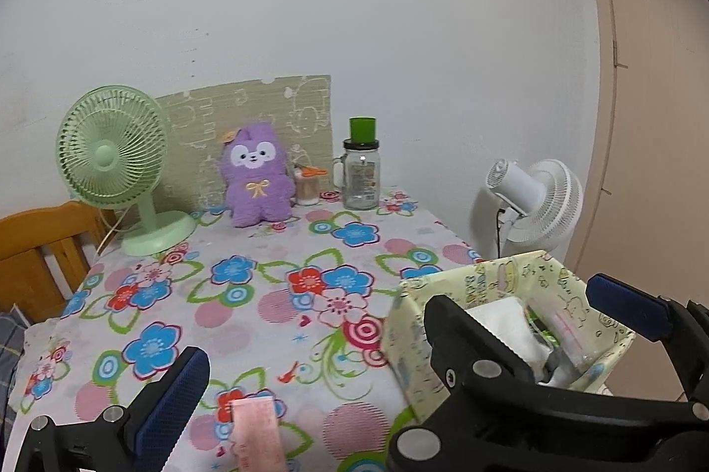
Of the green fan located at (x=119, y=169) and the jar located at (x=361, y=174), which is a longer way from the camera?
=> The jar, I'd say.
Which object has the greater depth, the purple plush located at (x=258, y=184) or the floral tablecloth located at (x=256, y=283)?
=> The purple plush sits farther back.
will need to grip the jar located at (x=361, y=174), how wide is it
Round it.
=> About 0.08 metres.
